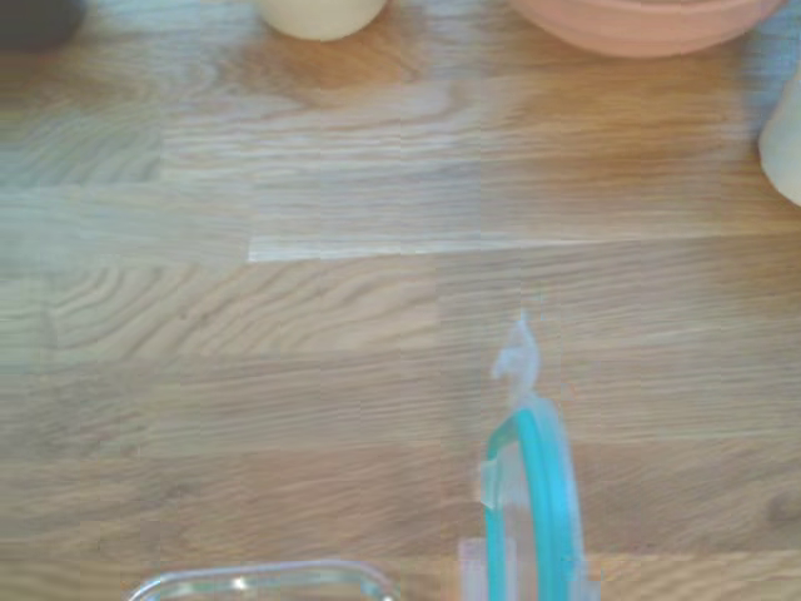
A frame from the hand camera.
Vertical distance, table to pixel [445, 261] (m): 0.00
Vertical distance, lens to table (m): 0.37
